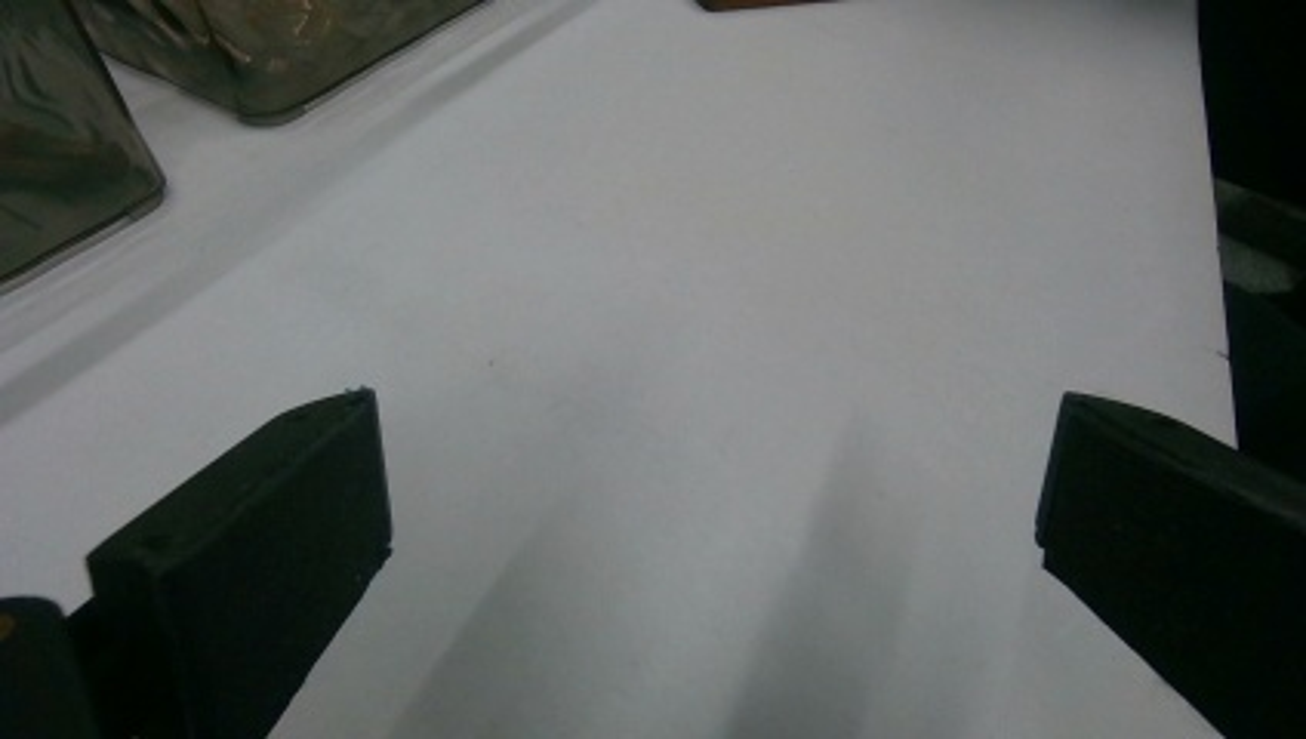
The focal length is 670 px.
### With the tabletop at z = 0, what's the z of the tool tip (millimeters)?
29 mm.

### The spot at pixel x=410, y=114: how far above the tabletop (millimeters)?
0 mm.

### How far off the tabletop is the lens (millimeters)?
122 mm.

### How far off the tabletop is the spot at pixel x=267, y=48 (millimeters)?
21 mm.

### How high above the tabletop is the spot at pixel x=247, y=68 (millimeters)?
17 mm.

